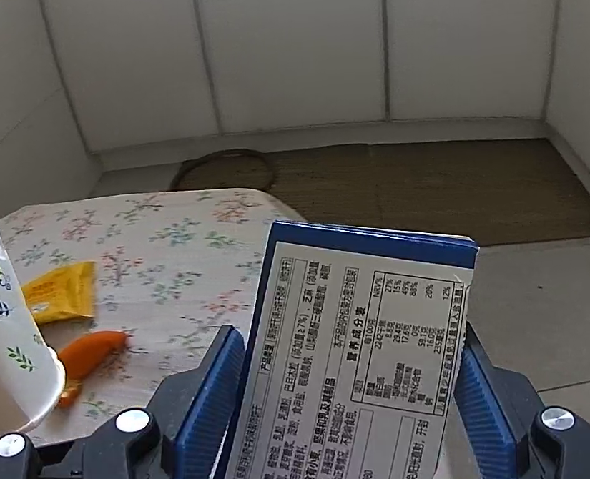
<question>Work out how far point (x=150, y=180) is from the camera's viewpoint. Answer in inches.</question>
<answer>~43.3 inches</answer>
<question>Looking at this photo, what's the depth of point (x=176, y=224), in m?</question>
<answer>~0.488 meters</answer>
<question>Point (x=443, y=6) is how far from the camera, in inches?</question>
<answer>~31.4 inches</answer>
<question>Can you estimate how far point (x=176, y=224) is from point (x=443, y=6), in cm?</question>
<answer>~71.7 centimeters</answer>
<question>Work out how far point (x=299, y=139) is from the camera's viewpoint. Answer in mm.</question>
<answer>~1061 millimeters</answer>
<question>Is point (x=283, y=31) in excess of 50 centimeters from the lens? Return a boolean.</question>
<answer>true</answer>
